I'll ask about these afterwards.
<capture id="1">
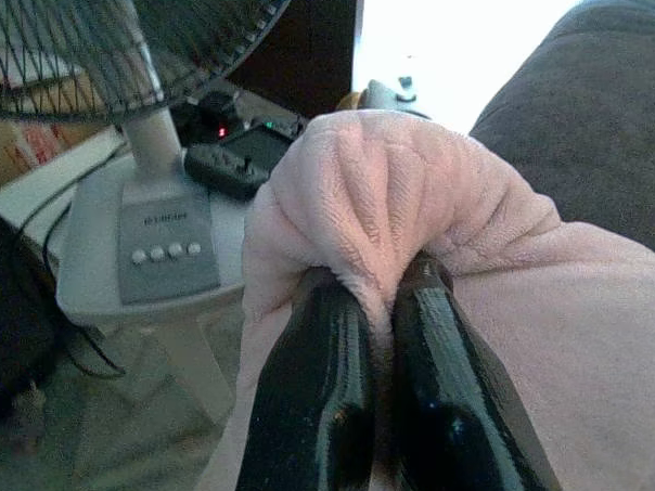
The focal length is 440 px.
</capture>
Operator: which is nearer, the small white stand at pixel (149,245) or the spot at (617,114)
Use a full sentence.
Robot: The nearer to the camera, of the small white stand at pixel (149,245) and the spot at (617,114), is the spot at (617,114).
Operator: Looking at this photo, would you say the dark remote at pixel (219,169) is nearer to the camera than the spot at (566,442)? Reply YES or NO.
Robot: NO
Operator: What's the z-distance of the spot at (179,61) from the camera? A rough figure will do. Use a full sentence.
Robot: Measured from the camera, the spot at (179,61) is 33 cm away.
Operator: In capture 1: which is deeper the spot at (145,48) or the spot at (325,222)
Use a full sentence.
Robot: Of the spot at (145,48) and the spot at (325,222), the more distant from the viewpoint is the spot at (145,48).
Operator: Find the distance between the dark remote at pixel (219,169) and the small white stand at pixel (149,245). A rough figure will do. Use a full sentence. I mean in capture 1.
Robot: The distance from the dark remote at pixel (219,169) to the small white stand at pixel (149,245) is 11 cm.
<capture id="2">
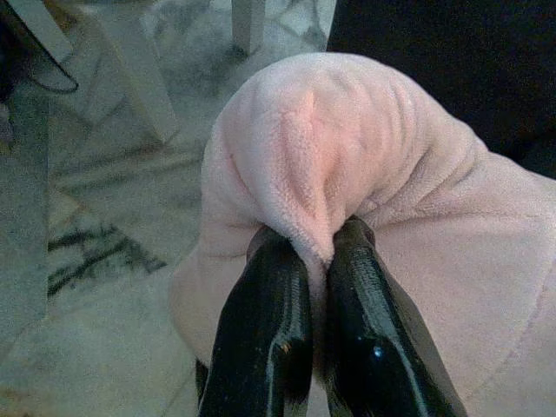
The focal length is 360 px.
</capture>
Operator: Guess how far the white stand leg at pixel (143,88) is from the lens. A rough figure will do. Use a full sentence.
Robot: Looking through the camera, the white stand leg at pixel (143,88) is about 56 cm away.
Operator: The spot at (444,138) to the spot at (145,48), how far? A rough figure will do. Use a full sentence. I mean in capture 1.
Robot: distance from the spot at (444,138) to the spot at (145,48) is roughly 29 cm
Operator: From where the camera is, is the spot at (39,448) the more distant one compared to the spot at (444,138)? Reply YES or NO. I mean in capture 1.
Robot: YES
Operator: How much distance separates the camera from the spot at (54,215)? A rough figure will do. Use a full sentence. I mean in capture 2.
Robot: The z-distance from the camera to the spot at (54,215) is 69 cm.
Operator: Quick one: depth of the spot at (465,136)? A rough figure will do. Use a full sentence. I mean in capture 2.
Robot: From where the picture was taken, the spot at (465,136) is about 11 cm away.
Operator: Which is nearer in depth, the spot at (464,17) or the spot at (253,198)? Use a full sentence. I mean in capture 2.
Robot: Between the spot at (464,17) and the spot at (253,198), the one more in the foreground is the spot at (253,198).
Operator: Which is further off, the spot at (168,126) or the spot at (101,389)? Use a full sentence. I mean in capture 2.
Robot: Of the two, the spot at (168,126) and the spot at (101,389), the farther is the spot at (168,126).
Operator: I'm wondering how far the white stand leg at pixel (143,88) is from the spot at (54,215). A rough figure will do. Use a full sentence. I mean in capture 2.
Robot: The Euclidean distance from the spot at (54,215) to the white stand leg at pixel (143,88) measures 34 cm.
